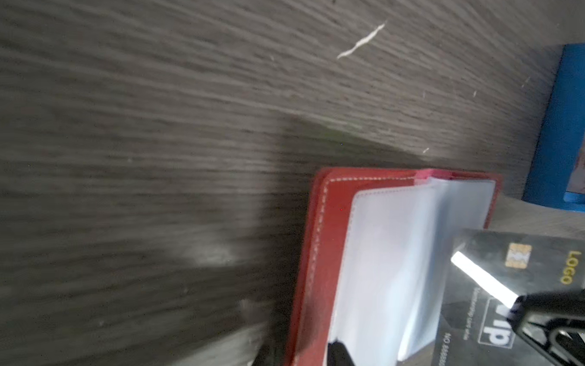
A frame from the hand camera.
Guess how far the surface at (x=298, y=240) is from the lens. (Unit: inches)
4.2
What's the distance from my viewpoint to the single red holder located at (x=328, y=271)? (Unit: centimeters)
10.3
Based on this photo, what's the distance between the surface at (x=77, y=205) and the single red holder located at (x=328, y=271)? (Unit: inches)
3.0
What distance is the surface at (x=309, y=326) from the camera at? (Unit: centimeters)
10.2
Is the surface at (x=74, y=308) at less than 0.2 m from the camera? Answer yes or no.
yes
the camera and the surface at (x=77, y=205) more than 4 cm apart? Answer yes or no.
yes
